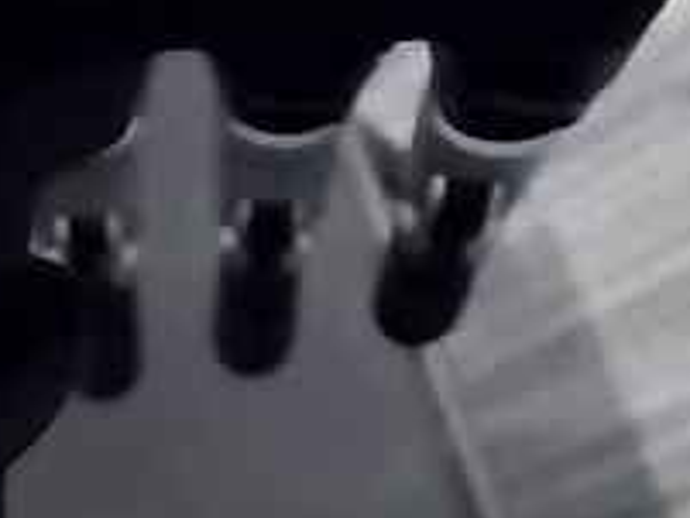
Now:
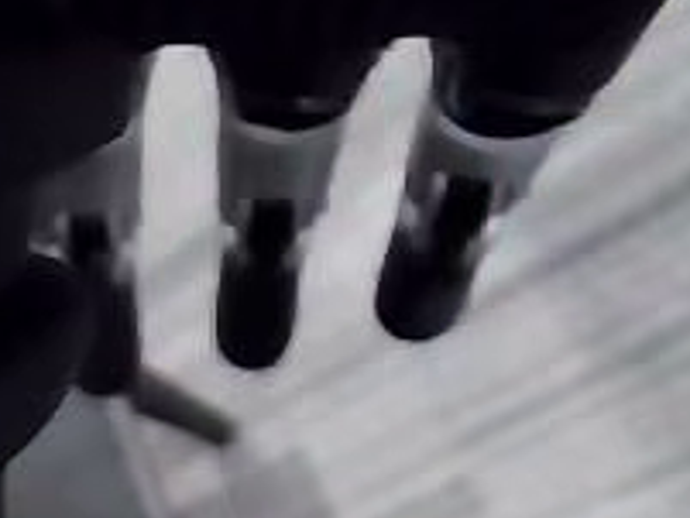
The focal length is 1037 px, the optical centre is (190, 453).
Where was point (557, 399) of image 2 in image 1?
out of view
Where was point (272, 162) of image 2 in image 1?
on the gripper
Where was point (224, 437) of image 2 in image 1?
hidden
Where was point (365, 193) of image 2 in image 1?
out of view
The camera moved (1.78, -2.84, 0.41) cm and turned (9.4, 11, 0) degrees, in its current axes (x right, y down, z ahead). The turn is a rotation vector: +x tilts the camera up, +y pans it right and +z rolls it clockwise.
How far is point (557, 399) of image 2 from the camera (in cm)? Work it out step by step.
Same point in image 1: out of view, so can't triangulate
Depth by eye: about 59.2 cm
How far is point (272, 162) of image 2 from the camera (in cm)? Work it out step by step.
Same point in image 1: it moves with the camera, so can't triangulate
Depth by eye: about 14.3 cm
